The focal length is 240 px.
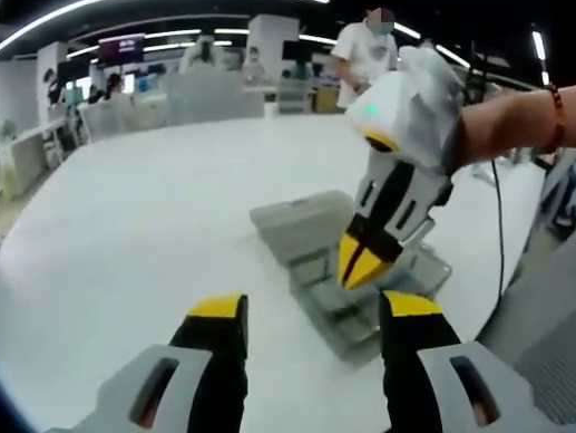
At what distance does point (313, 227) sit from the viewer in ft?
1.120

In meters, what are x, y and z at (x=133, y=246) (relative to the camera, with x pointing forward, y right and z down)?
(0.323, -0.251, 0.053)

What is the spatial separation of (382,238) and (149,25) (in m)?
5.626

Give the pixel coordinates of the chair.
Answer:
(567, 313)

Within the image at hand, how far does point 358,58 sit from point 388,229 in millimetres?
1622

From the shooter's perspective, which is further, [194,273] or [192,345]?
[194,273]

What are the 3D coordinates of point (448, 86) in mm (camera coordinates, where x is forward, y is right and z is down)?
(101, 94, -75)

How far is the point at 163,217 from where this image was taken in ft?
1.282

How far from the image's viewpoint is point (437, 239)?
1.171 ft

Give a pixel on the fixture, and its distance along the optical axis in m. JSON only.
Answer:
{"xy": [328, 296], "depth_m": 0.271}

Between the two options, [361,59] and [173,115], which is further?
[361,59]

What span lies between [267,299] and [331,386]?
12.6cm

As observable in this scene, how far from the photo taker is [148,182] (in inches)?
19.73

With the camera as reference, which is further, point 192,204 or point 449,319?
point 192,204

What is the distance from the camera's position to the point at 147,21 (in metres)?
2.935

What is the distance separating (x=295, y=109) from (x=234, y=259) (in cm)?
312.7

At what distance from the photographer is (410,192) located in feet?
0.559

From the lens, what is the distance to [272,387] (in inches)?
7.08

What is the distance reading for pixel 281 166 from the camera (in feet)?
1.941
